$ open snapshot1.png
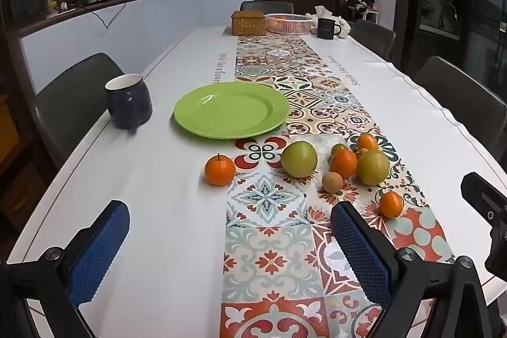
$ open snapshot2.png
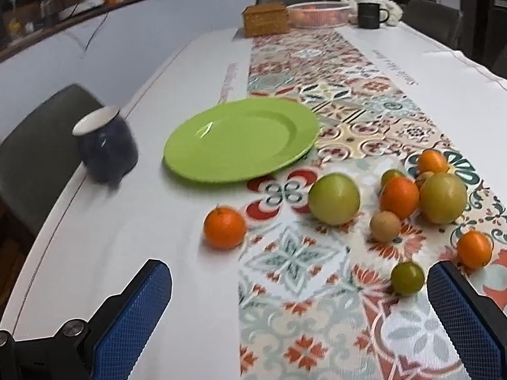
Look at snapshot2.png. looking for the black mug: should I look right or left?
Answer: left
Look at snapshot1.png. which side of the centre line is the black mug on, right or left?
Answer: left
